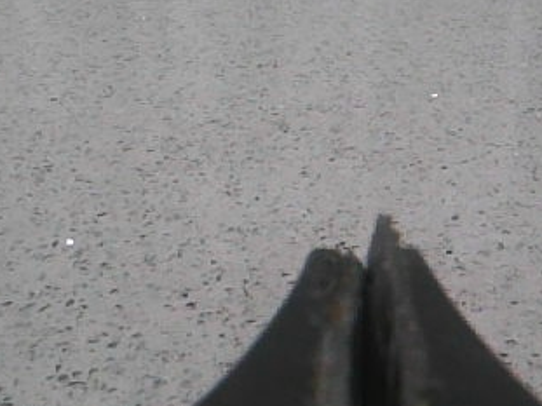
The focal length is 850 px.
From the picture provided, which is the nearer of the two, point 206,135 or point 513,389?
point 513,389

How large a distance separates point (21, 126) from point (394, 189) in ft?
0.473

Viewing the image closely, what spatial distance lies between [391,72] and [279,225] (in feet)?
0.441

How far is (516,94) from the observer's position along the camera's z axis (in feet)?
1.171

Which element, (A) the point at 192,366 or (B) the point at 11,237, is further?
(B) the point at 11,237

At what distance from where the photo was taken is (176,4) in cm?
45.7

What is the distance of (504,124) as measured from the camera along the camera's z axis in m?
0.333

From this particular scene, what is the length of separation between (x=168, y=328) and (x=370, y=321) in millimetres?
127

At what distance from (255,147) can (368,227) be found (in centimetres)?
6.6

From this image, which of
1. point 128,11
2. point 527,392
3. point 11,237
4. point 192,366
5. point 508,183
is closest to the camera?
point 527,392

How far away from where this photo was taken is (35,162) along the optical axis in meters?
0.309

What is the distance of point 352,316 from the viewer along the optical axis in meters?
0.102

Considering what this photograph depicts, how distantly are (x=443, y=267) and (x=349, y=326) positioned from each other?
0.159 meters

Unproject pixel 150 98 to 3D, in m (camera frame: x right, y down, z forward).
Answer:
(-0.049, -0.043, 0.355)

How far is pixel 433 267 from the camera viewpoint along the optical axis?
9.92 inches

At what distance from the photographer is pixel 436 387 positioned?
8.2 centimetres

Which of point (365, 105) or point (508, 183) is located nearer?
point (508, 183)

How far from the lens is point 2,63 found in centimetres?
38.6

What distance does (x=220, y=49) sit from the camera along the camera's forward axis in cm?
40.0

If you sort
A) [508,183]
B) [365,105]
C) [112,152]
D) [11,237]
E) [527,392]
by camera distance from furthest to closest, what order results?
[365,105] → [112,152] → [508,183] → [11,237] → [527,392]

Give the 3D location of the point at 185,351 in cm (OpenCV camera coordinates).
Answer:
(-2.1, 3.7, 22.5)

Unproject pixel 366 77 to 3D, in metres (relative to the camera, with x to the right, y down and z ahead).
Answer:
(0.042, -0.055, 0.372)

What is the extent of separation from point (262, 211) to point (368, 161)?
5.0 centimetres
